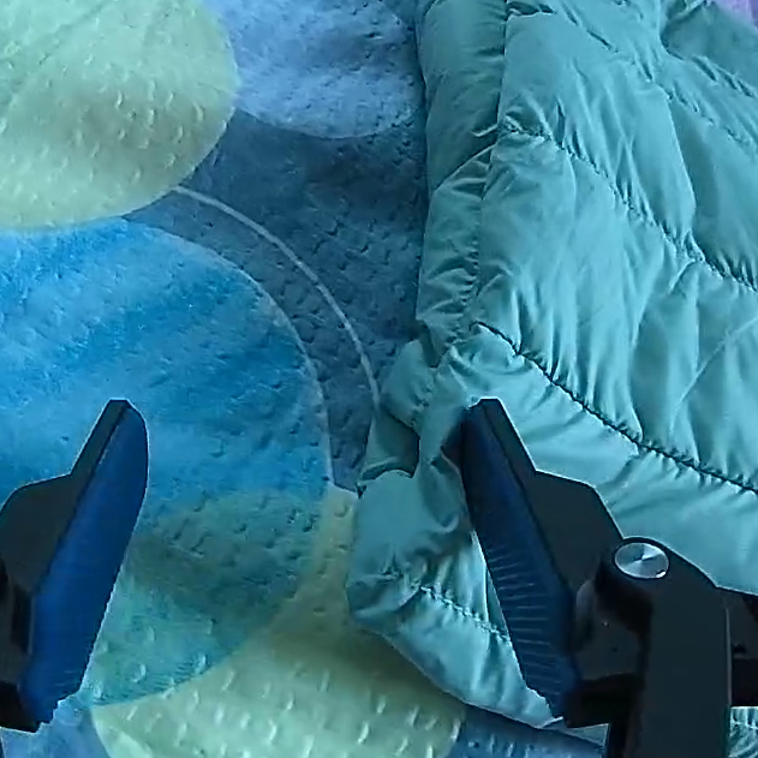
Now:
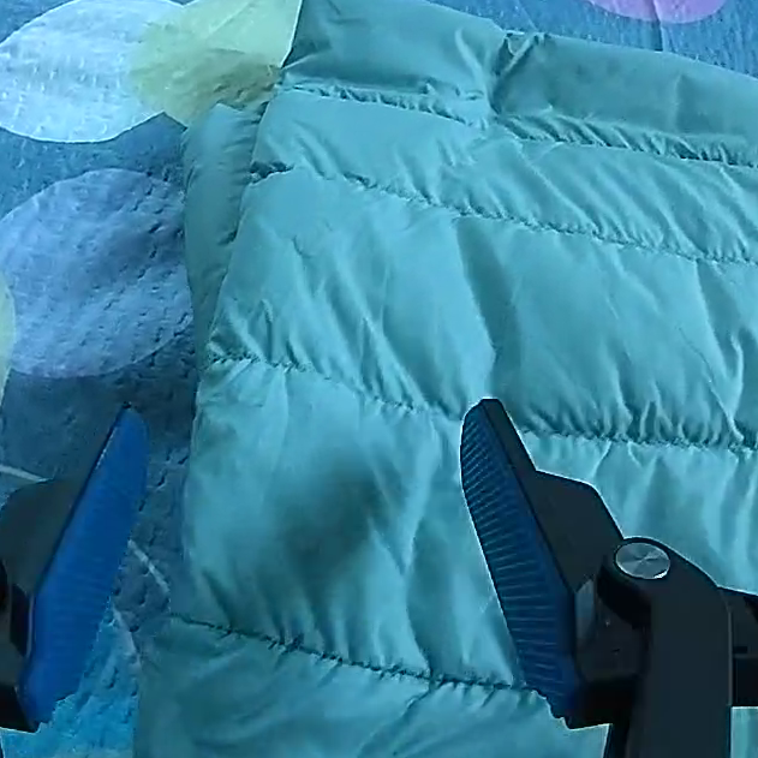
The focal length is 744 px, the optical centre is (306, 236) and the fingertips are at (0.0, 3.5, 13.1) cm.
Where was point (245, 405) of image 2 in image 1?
[547, 169]
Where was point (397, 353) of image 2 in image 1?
[639, 176]
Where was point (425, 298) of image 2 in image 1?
[658, 143]
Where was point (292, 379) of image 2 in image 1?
[576, 163]
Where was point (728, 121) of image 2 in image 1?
out of view
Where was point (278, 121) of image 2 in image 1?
out of view
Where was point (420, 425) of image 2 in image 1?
[652, 235]
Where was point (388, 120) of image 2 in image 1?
[607, 12]
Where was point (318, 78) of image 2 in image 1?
out of view
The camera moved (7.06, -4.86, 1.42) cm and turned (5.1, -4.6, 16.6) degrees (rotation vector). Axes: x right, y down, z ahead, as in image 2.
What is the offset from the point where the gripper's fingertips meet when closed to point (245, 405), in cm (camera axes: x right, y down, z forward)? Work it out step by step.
Match in image 1: (547, 169)
Lens distortion: small
Without the rotation = (547, 169) rotated by (-5.1, 4.6, -16.6) degrees = (591, 158)
Parallax in x = 591 − 245 = 346 px
Pixels from centre = 591 − 306 = 285 px
Depth = (focal length × move right − pixels from centre × move ahead) / parallax = (744 × 7.06 − 285 × 1.42) / 346 = (5252.64 − 404.7) / 346 = 4847.94 / 346 = 14.0 cm
Right of the camera = (x − centre x) × depth / focal length = (245 − 306) × 14.0 / 744 = -1.1 cm
Down from the camera = (y − centre y) × depth / focal length = (405 − 236) × 14.0 / 744 = 3.2 cm
Offset = (right, down, depth) − fingertips = (-1.1, 3.2, 14.0) − (0.0, 3.5, 13.1) = (-1.1, -0.3, 0.9) cm
Between the fingers? maybe
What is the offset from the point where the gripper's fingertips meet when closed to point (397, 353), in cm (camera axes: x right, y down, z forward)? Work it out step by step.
Match in image 1: (639, 176)
Lens distortion: too large to triangulate
Depth by eye ≈ 14.7 cm
Right of the camera = (x − centre x) × depth / focal length = (397 − 306) × 14.7 / 744 = 1.8 cm
Down from the camera = (y − centre y) × depth / focal length = (353 − 236) × 14.7 / 744 = 2.3 cm
Offset = (right, down, depth) − fingertips = (1.8, 2.3, 14.7) − (0.0, 3.5, 13.1) = (1.8, -1.2, 1.6) cm
Between the fingers? no
